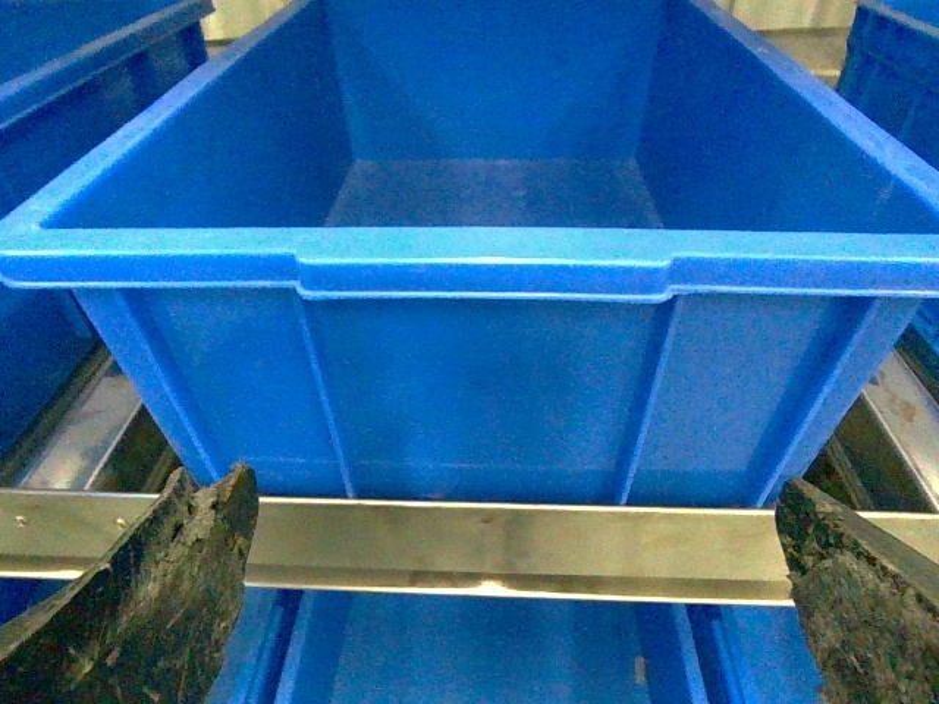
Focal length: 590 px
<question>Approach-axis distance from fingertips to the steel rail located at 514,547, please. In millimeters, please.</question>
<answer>approx. 118 mm</answer>
